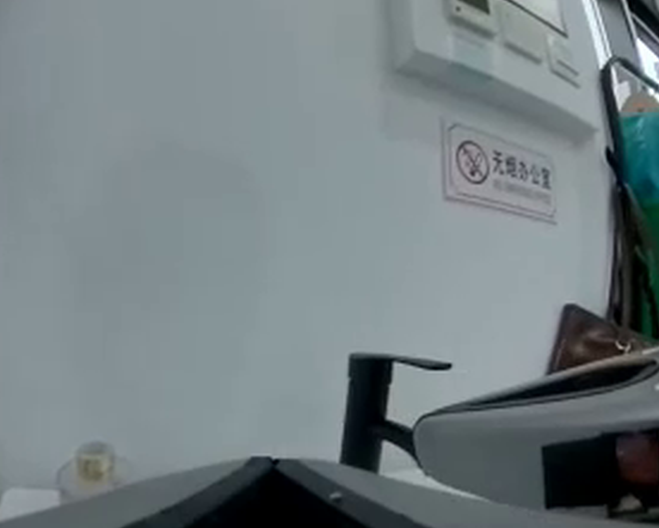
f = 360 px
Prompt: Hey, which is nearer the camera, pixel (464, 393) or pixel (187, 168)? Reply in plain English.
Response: The closer one is pixel (187, 168).

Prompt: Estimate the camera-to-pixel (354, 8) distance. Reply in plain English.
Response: 44.1 cm from the camera.

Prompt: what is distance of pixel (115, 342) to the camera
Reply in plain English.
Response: 30.7 cm or so.

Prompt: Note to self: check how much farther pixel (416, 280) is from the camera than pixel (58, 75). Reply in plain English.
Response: My estimate is 16.4 cm.

